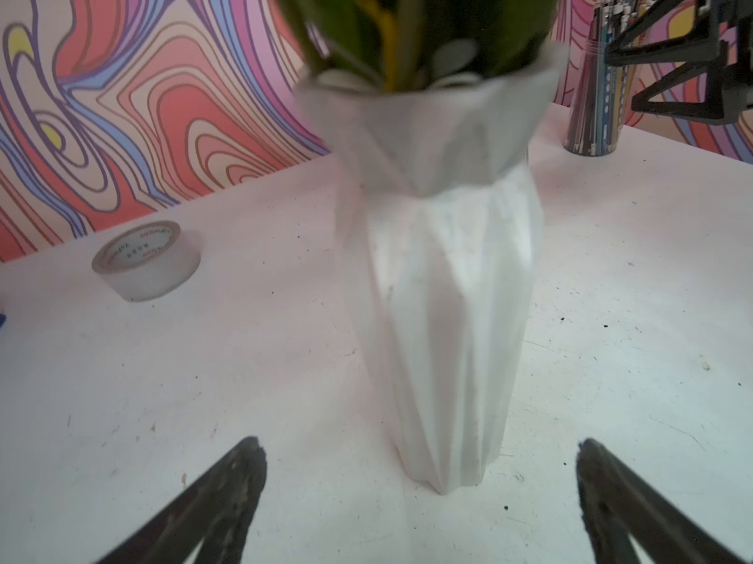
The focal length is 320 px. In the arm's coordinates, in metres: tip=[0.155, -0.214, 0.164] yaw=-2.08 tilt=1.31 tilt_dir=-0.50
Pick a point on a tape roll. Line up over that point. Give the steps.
Tape roll: pixel (147, 261)
Going straight down, the gripper lands at: (428, 559)
Error right in the picture ≈ -0.315 m
Error up in the picture ≈ 0.248 m
Picture right, in the arm's axes = (cos(yaw), sin(yaw)) = (cos(-2.08), sin(-2.08)) = (-0.487, -0.873)
Picture up, in the arm's axes = (-sin(yaw), cos(yaw)) = (0.873, -0.487)
Move = error right · picture right + error up · picture up = -0.315 · (-0.487, -0.873) + 0.248 · (0.873, -0.487) = (0.370, 0.154) m
New position = tip + move = (0.155, -0.214) + (0.370, 0.154) = (0.525, -0.060) m
Length of the move = √(0.370² + 0.154²) = 0.401 m
Already lined up (within 0.02 m)? 0.401 ≥ 0.02, so no
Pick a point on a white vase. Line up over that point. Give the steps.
White vase: pixel (438, 206)
Going straight down, the gripper lands at: (428, 559)
Error right in the picture ≈ 0.010 m
Error up in the picture ≈ 0.036 m
Picture right, in the arm's axes = (cos(yaw), sin(yaw)) = (cos(-2.08), sin(-2.08)) = (-0.487, -0.873)
Picture up, in the arm's axes = (-sin(yaw), cos(yaw)) = (0.873, -0.487)
Move = error right · picture right + error up · picture up = 0.010 · (-0.487, -0.873) + 0.036 · (0.873, -0.487) = (0.027, -0.026) m
New position = tip + move = (0.155, -0.214) + (0.027, -0.026) = (0.182, -0.240) m
Length of the move = √(0.027² + (-0.026)²) = 0.037 m
Already lined up (within 0.02 m)? 0.037 ≥ 0.02, so no
